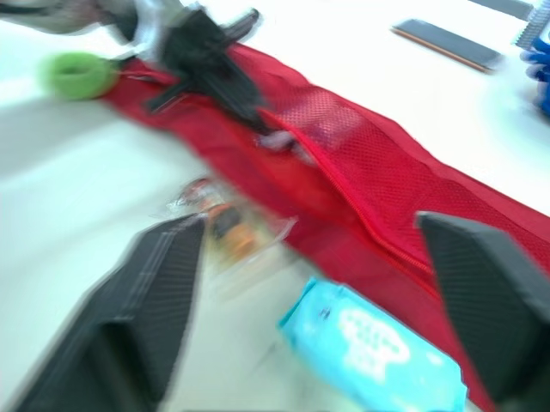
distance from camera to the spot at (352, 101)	35.8 centimetres
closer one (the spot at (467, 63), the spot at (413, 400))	the spot at (413, 400)
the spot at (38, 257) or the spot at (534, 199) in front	the spot at (38, 257)
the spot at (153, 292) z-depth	6.6 centimetres
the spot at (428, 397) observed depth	16.3 centimetres
